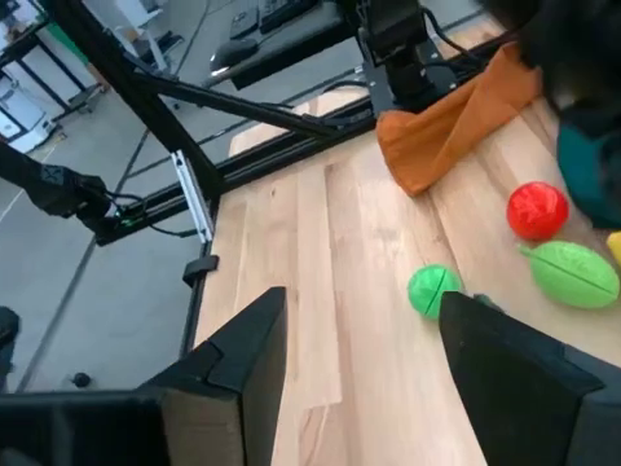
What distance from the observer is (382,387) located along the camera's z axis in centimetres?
38.4

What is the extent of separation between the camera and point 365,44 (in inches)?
22.75

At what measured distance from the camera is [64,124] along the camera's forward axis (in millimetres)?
5129

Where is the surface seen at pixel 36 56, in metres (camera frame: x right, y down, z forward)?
(-3.073, -1.984, 4.745)

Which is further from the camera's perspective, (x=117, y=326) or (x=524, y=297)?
(x=117, y=326)

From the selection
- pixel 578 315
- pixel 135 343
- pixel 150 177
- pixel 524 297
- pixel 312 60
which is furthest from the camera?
pixel 150 177

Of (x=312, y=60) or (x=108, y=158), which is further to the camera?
(x=108, y=158)

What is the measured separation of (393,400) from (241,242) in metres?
0.342

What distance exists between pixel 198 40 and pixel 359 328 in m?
4.005

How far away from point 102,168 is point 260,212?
3.459 meters

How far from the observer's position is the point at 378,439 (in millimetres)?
356

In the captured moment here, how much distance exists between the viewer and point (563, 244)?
0.352 metres

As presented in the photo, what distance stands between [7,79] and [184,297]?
5.405 m

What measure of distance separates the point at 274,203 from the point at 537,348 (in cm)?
59.2

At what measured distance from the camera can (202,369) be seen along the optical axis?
0.211ft

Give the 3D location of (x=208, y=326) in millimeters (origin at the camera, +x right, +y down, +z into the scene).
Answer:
(-131, 121, 542)

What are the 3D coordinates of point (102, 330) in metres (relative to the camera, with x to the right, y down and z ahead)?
(-1.045, 0.492, 2.116)

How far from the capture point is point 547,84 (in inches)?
8.64

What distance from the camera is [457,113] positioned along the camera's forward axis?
539 mm

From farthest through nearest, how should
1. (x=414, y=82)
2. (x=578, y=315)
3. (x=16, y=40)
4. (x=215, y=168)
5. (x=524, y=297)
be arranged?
(x=16, y=40) → (x=215, y=168) → (x=414, y=82) → (x=524, y=297) → (x=578, y=315)

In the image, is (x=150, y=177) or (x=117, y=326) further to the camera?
(x=150, y=177)

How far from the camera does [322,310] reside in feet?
1.560

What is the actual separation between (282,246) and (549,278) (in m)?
0.337
